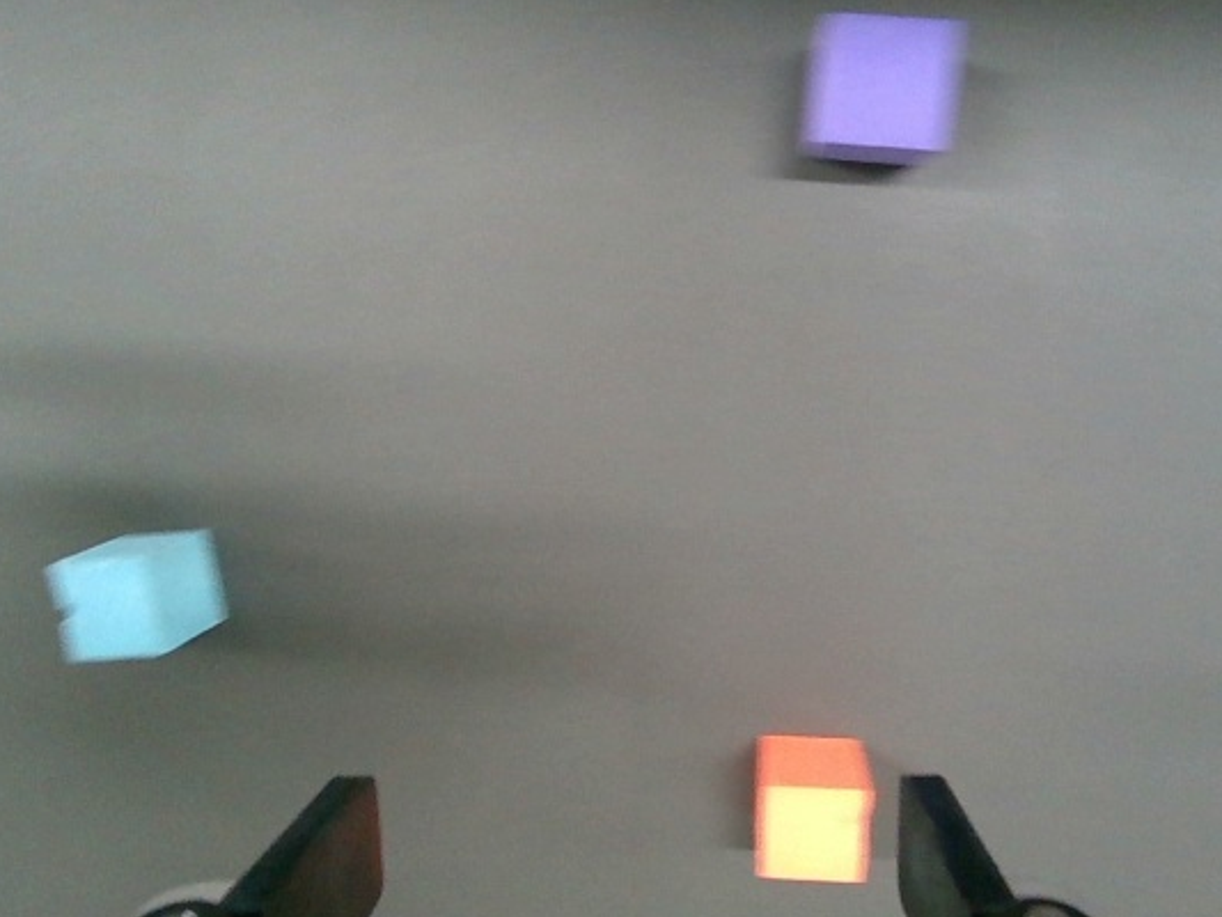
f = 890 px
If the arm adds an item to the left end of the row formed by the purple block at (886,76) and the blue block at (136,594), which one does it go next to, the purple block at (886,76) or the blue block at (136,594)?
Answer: the blue block
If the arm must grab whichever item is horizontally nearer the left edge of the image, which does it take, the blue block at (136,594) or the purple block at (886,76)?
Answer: the blue block
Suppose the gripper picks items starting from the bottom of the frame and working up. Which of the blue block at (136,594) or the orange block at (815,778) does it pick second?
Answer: the blue block
